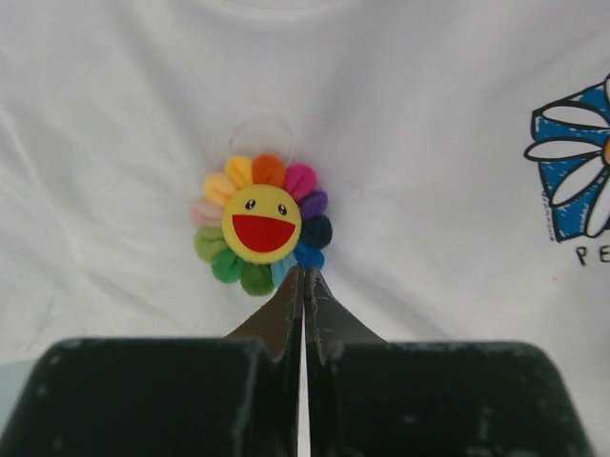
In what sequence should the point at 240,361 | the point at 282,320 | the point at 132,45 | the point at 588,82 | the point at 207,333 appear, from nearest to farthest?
the point at 240,361 → the point at 282,320 → the point at 588,82 → the point at 132,45 → the point at 207,333

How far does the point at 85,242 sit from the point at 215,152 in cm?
9.9

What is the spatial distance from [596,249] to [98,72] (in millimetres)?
271

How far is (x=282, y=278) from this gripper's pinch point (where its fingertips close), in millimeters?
42

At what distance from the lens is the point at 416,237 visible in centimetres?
19.3

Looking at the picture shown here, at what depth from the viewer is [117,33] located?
192 mm

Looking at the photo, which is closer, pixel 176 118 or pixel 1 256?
pixel 176 118

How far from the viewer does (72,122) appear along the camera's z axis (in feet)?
0.674

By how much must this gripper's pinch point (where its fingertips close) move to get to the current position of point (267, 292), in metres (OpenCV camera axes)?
(-0.019, 0.014, 0.044)

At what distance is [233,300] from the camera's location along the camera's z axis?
0.707ft

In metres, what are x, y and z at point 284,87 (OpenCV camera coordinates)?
(-0.012, -0.072, 0.186)

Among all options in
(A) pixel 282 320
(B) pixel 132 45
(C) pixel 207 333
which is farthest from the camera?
(C) pixel 207 333

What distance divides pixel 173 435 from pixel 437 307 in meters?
0.189

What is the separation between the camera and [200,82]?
0.628ft

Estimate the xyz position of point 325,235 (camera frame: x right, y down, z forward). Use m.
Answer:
(0.009, 0.002, 0.188)

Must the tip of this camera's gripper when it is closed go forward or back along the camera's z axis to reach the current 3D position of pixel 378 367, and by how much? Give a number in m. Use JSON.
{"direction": "back", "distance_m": 0.116}

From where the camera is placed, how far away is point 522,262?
0.615 feet

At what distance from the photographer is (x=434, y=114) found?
0.179 metres

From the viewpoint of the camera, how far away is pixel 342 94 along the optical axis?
0.183 m

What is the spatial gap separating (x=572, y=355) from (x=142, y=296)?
0.242 meters

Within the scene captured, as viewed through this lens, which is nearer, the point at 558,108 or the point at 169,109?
the point at 558,108

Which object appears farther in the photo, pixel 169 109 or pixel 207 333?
pixel 207 333

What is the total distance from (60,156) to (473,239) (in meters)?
0.231

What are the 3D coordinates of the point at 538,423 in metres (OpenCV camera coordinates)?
(0.019, 0.016, 0.030)

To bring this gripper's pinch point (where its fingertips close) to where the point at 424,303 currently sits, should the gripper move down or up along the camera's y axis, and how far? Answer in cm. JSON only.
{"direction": "down", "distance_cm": 2.1}

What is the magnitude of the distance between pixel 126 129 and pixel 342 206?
0.125 metres

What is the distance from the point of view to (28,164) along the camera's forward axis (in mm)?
214
